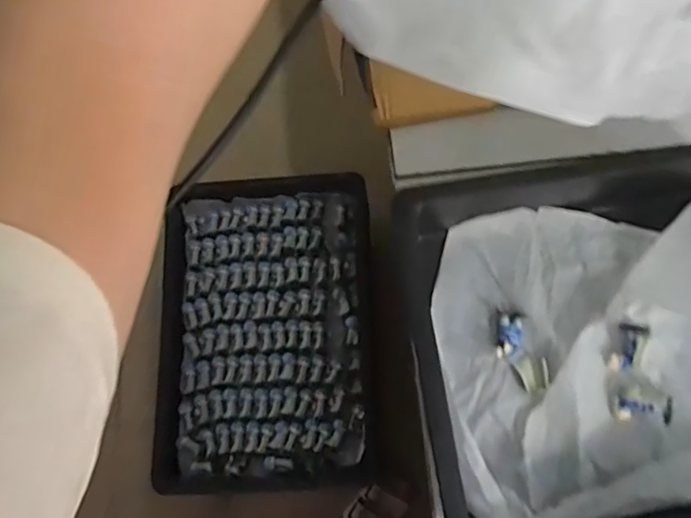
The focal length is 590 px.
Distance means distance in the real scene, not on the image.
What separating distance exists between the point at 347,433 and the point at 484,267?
62.5cm

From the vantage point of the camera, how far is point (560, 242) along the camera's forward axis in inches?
22.10

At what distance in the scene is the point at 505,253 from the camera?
55.3 centimetres

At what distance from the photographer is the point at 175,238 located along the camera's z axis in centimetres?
118.3

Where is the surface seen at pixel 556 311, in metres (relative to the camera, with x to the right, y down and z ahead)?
(0.196, 0.048, 0.543)

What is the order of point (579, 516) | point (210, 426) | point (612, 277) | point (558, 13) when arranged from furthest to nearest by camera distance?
point (210, 426) > point (612, 277) > point (579, 516) > point (558, 13)

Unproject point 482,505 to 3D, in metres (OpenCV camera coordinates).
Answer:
(0.110, 0.198, 0.476)

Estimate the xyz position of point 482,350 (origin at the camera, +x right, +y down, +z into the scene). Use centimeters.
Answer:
(12.6, 8.4, 54.4)

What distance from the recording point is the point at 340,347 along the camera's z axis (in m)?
1.134

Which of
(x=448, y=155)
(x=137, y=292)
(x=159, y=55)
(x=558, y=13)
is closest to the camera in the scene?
(x=159, y=55)

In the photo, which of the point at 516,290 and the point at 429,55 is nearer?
the point at 429,55

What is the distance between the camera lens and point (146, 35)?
0.593ft

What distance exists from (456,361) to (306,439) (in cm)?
61.7

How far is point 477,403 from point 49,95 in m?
0.451

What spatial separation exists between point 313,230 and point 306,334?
0.211 metres

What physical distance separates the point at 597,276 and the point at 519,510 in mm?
223

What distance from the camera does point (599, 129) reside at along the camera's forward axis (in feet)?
2.161

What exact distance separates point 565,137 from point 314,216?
623 mm

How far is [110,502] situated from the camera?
1.192m

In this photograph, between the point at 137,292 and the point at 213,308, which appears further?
the point at 213,308

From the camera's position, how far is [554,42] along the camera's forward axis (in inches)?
12.48

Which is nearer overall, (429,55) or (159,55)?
(159,55)

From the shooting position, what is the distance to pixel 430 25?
0.994ft
